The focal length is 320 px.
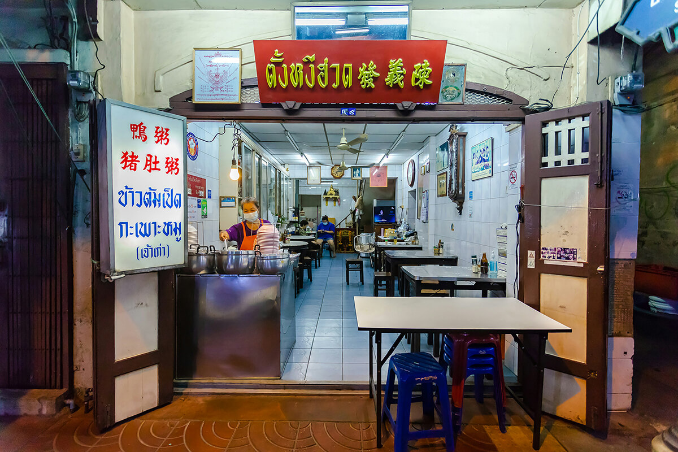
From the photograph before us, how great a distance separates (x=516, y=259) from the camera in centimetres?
308

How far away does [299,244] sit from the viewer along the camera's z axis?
646 centimetres

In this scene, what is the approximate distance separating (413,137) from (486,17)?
3992mm

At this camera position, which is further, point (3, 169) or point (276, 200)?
point (276, 200)

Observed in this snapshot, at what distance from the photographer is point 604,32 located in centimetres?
257

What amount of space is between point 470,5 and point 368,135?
385cm

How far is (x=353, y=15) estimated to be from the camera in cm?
275

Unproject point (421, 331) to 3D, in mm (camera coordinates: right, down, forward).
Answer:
(538, 694, 2102)

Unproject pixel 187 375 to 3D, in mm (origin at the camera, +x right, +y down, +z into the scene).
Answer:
(-1435, 1414, 3037)

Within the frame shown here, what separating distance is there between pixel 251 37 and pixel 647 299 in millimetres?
6973

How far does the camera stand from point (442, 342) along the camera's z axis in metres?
2.75

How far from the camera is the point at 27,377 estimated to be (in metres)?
2.72

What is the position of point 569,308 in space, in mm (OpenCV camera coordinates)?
(1847, 662, 2568)

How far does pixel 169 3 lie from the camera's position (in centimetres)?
278

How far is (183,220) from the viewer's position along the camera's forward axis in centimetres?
274

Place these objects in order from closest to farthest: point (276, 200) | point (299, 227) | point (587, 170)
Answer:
point (587, 170), point (276, 200), point (299, 227)

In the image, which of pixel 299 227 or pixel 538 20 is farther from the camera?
pixel 299 227

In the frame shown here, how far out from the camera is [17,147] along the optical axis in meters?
2.68

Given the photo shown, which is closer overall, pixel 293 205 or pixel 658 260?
pixel 658 260

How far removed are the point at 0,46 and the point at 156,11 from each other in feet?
4.19

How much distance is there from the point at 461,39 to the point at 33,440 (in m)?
4.64

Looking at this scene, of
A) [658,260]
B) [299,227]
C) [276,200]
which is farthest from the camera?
[299,227]

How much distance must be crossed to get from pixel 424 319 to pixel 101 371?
248cm
